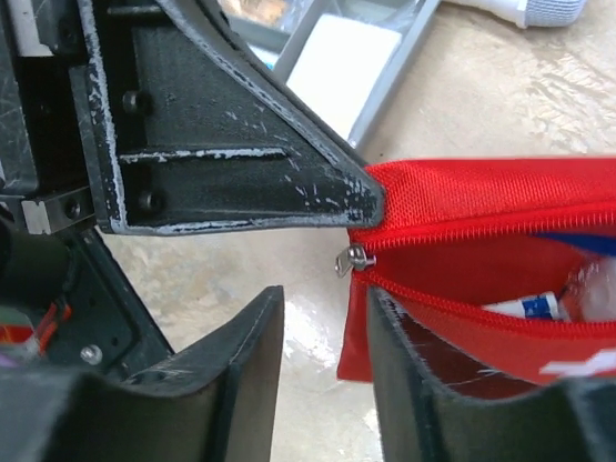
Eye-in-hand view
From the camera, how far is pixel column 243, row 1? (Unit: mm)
It's 371 millimeters away.
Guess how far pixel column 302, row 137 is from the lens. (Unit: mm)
Approximately 130 millimeters.
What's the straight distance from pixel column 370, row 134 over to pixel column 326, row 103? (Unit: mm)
39 millimeters
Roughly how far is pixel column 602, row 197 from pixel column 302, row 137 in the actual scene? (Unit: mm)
Looks like 86 millimeters.
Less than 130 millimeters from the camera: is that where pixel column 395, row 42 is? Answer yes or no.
no
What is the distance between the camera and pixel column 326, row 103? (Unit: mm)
Pixel column 326, row 103 sits about 309 millimeters away.
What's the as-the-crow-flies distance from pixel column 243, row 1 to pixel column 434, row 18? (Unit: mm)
Approximately 159 millimeters.
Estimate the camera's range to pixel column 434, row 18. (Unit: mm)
325 millimeters, roughly.
